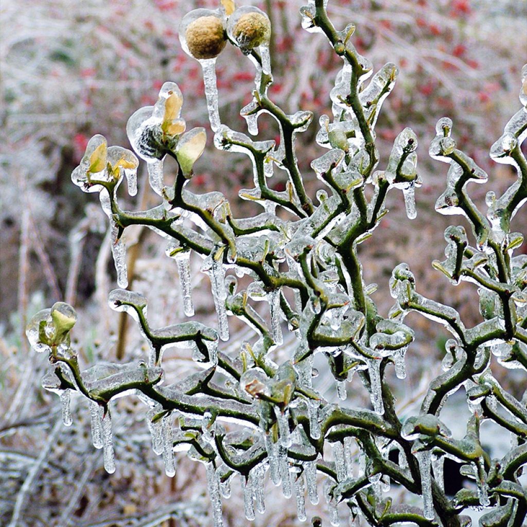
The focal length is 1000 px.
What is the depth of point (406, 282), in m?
0.804
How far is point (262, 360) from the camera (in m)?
0.818
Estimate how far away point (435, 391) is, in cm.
82.4
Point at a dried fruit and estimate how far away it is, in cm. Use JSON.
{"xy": [205, 37], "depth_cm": 74.2}
